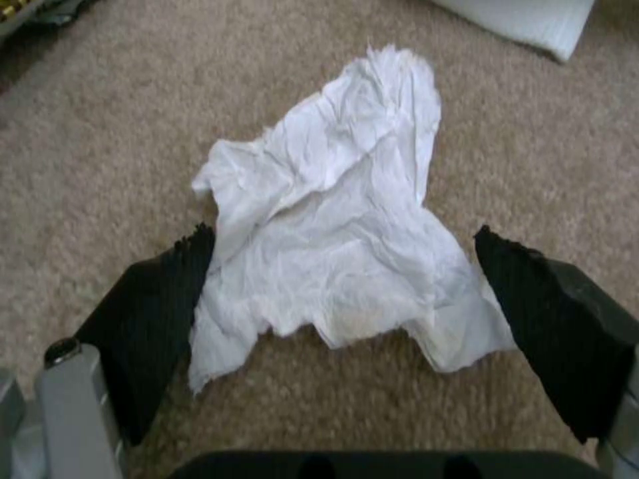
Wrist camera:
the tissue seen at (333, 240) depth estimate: 12.1cm
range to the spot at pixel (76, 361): 6.4cm
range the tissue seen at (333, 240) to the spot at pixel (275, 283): 2.5cm
